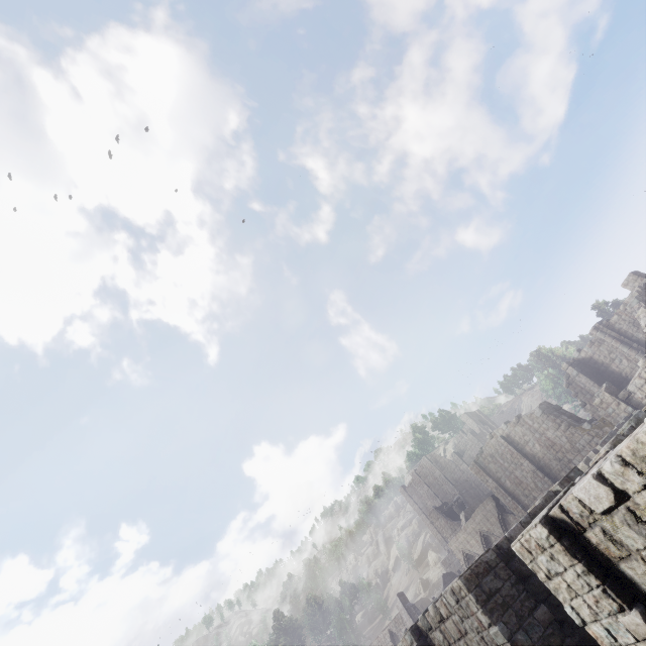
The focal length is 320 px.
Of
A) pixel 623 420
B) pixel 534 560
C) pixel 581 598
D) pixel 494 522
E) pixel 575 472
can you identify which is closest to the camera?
pixel 581 598

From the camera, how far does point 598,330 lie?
28.8 m

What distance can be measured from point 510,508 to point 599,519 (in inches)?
1266

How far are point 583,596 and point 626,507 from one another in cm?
200

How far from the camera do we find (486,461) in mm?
31672

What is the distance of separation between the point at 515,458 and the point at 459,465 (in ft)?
104

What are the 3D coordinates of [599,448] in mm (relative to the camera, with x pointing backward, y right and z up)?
(-17922, 15318, -6973)

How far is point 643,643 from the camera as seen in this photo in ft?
15.1

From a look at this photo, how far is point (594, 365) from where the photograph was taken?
3019 cm

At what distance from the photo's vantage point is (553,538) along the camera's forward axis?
17.5 ft

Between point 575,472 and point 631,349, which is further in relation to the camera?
point 631,349

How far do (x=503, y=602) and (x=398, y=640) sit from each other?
4952 centimetres

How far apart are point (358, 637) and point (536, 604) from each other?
293 ft

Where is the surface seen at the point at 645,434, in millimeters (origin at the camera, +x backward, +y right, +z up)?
(-3986, 3980, -1377)

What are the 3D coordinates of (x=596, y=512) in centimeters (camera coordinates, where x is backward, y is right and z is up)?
(-483, 408, -283)

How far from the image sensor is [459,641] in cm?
912

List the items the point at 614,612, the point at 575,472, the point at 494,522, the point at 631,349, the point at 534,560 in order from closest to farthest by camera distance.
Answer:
1. the point at 614,612
2. the point at 534,560
3. the point at 575,472
4. the point at 631,349
5. the point at 494,522

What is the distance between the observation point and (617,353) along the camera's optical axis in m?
28.5

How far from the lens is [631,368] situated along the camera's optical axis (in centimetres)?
2789

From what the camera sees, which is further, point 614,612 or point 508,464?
point 508,464

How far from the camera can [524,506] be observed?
2934 centimetres

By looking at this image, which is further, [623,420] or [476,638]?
[623,420]

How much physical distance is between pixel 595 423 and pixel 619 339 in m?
9.77
